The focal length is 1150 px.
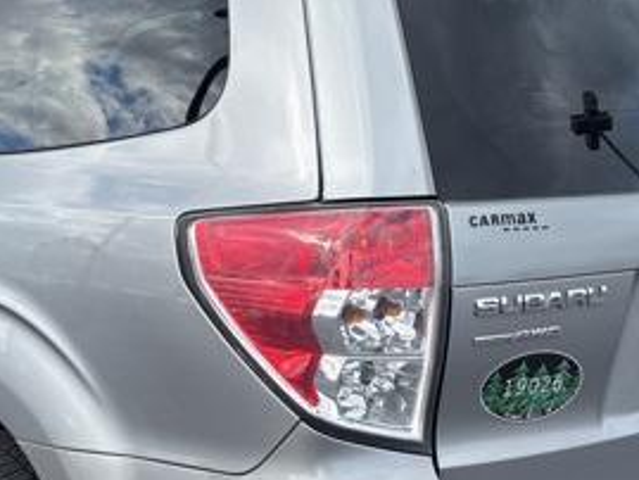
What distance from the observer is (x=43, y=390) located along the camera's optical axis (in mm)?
1977

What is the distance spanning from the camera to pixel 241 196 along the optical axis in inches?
71.6

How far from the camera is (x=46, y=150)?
2.17 meters

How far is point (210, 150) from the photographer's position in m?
1.89

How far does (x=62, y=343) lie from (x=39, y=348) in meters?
0.07

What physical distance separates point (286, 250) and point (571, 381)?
0.52m

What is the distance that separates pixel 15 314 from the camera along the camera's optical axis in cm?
206

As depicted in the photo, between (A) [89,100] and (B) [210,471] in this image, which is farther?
(A) [89,100]

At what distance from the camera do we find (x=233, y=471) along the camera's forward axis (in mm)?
1764

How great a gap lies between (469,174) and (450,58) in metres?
0.20

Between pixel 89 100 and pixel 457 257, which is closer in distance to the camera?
pixel 457 257

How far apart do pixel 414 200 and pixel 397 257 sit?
0.31ft

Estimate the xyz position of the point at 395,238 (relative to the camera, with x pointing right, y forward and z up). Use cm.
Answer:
(11, 174, 0)

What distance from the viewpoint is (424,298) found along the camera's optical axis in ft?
5.68

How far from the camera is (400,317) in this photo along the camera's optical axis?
173 cm

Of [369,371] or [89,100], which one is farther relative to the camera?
[89,100]

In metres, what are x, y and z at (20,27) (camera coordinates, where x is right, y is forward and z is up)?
(-0.61, 2.36, 0.44)

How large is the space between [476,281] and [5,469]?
96 centimetres

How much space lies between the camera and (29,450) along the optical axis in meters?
1.99

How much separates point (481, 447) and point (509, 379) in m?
0.12

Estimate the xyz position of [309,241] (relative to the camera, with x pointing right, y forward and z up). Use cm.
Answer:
(-2, 175, 0)
